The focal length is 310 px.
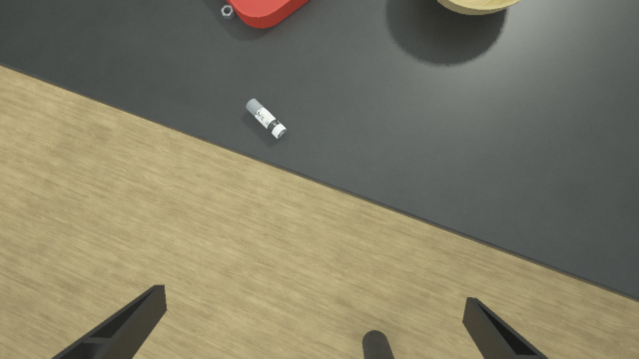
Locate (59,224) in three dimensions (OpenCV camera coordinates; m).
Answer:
(-1.019, 0.178, 1.209)

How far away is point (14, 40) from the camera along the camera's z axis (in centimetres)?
38.8

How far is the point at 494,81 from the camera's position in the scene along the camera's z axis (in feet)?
1.087

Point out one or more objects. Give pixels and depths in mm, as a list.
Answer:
- nut (226, 10): 366 mm
- battery (266, 118): 331 mm

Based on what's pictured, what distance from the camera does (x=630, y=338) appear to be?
3.270ft

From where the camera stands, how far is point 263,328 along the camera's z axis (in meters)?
1.093

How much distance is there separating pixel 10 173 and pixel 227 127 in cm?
146.9

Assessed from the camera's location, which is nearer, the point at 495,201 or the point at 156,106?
the point at 495,201

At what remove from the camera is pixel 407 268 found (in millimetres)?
1081

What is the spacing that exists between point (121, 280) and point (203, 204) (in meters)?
0.414

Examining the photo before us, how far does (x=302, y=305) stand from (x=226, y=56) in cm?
94.2

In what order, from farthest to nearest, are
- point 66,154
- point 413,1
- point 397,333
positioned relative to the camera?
1. point 66,154
2. point 397,333
3. point 413,1

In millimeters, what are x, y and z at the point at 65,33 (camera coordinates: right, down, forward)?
(-315, -182, 383)

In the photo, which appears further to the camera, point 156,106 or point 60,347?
point 60,347

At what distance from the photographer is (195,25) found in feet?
1.214

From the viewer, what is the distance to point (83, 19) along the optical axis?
0.384 m

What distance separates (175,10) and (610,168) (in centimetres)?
51.0

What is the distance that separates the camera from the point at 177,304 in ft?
3.704
